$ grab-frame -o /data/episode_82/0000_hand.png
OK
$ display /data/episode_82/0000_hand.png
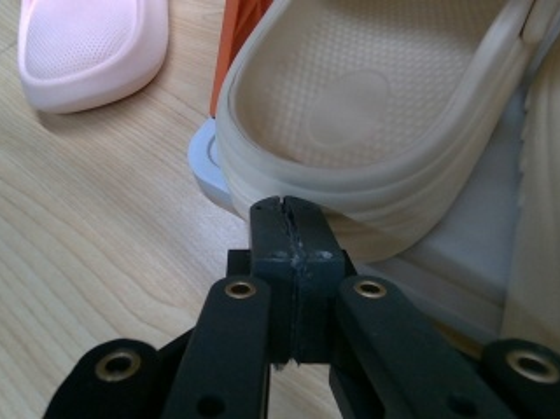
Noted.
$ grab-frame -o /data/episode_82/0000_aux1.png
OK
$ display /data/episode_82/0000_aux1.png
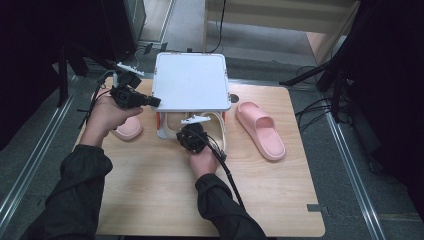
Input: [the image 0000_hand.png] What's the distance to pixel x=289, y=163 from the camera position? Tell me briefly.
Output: About 104 millimeters.
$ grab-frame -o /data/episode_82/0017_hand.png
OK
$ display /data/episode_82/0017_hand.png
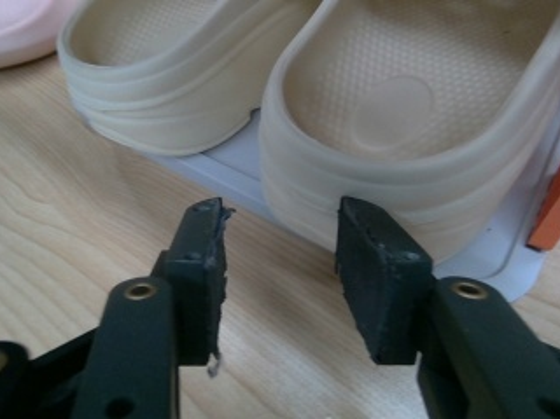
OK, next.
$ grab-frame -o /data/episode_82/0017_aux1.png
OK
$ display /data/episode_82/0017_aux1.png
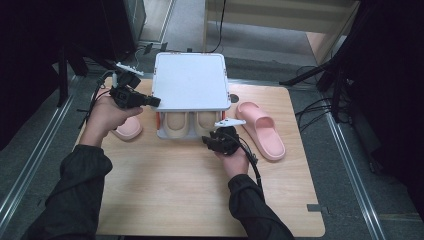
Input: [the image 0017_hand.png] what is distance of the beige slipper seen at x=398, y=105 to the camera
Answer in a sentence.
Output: It's 140 millimeters away.
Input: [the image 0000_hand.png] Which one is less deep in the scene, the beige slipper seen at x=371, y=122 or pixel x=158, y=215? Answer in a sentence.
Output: That would be the beige slipper seen at x=371, y=122.
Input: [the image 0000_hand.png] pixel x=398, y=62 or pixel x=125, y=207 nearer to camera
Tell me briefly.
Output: Closer: pixel x=398, y=62
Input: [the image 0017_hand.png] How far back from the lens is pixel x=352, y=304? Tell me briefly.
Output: 88 millimeters.
